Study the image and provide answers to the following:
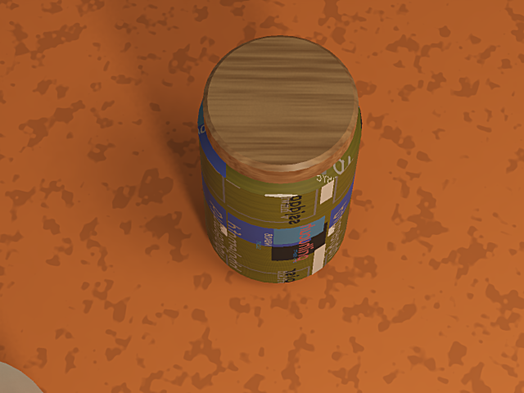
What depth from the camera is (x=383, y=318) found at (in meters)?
0.624

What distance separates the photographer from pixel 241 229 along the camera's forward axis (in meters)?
0.577

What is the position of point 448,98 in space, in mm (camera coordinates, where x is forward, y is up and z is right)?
(676, 51, 97)

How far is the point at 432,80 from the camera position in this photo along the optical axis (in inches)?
26.78

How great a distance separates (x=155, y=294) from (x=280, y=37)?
153mm

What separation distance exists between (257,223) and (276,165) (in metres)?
0.050

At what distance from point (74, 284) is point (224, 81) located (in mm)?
151

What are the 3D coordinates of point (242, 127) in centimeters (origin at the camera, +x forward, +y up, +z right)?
(52.7, 2.8, -0.8)

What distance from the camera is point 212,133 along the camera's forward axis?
1.731 feet

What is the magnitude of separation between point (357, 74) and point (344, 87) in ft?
0.485

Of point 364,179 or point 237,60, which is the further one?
point 364,179

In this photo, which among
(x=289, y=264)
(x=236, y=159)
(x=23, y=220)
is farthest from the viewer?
(x=23, y=220)

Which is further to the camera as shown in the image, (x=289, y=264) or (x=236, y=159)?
(x=289, y=264)

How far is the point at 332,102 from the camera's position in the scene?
1.747ft

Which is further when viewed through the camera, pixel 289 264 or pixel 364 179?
pixel 364 179

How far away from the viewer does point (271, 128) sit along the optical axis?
0.527 meters

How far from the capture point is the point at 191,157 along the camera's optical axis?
2.166 feet

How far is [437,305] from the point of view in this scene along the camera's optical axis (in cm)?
62.7

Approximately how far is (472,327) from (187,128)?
6.92 inches

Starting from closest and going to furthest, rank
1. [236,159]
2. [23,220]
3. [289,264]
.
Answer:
[236,159] → [289,264] → [23,220]

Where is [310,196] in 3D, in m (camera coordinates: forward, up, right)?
(0.541, 0.000, 0.020)

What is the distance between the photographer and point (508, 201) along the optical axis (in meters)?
0.651

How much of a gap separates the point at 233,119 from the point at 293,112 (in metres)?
0.025
